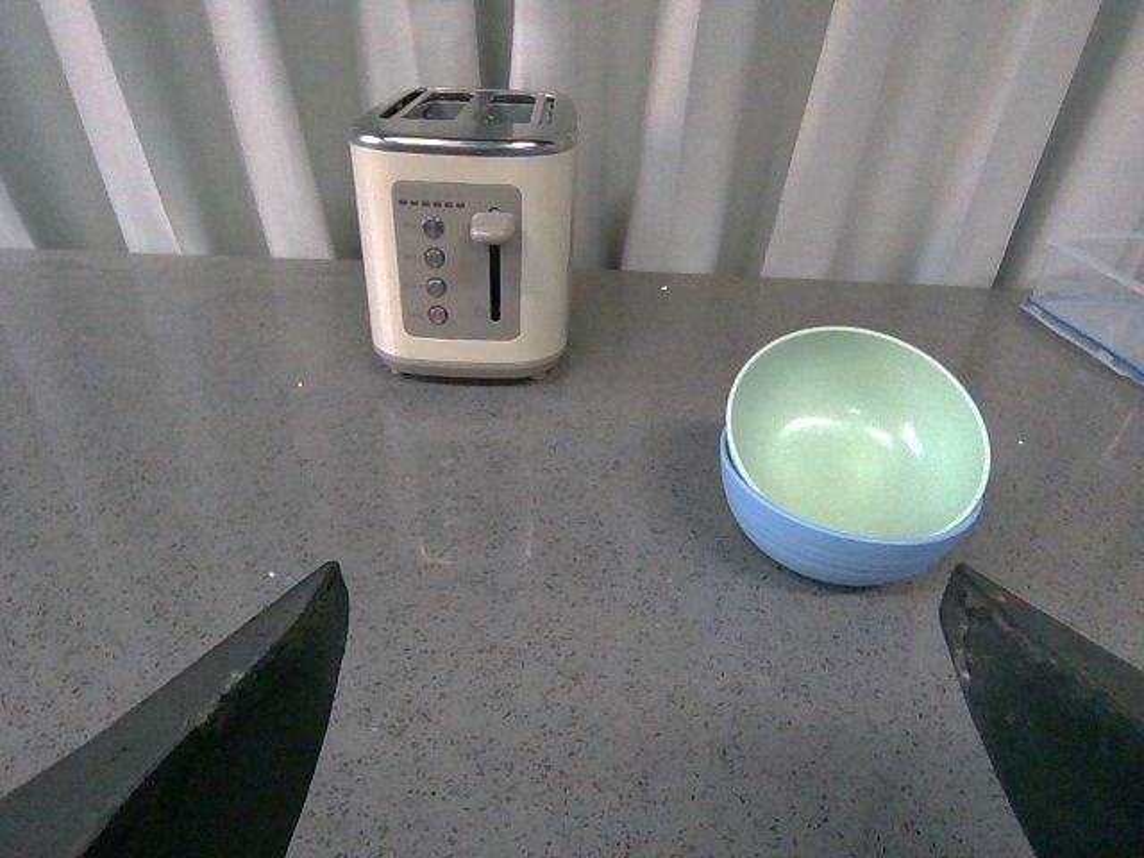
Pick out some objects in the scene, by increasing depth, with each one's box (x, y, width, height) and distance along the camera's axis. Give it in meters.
1. light blue bowl: [720, 429, 261, 157]; 0.339 m
2. light green bowl: [726, 327, 264, 213]; 0.431 m
3. cream toaster: [350, 88, 227, 291]; 0.457 m
4. clear plastic container: [1022, 232, 122, 152]; 0.671 m
5. white curtain: [0, 0, 1144, 286]; 0.713 m

